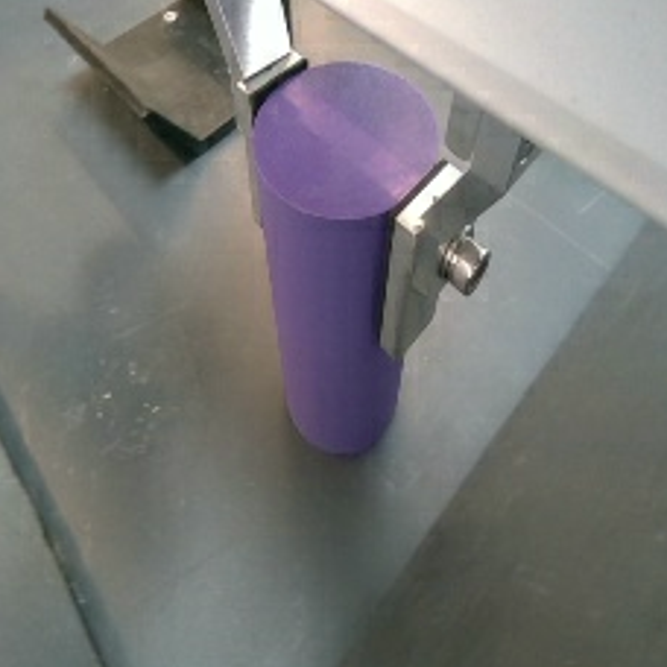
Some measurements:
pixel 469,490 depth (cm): 16.9
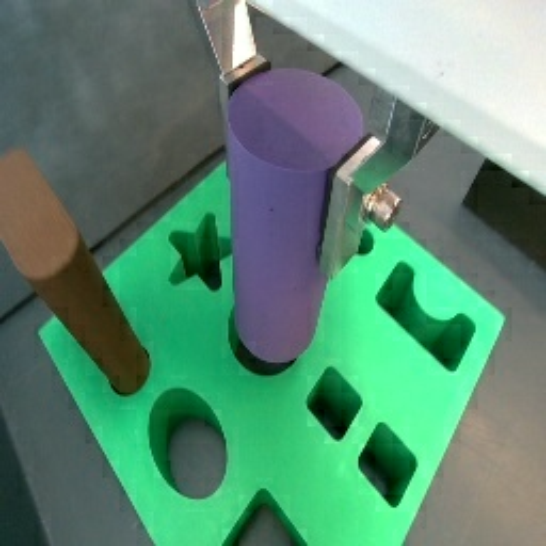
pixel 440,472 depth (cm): 23.5
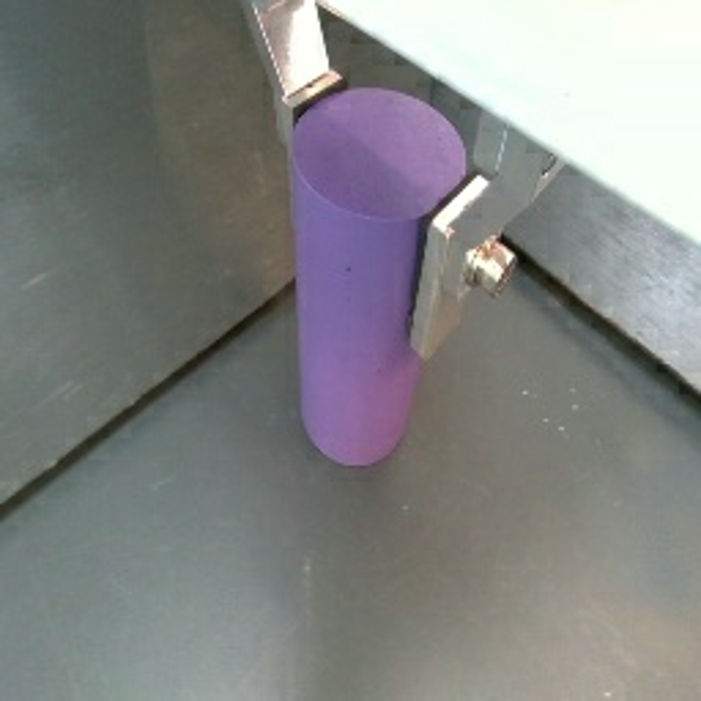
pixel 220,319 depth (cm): 20.3
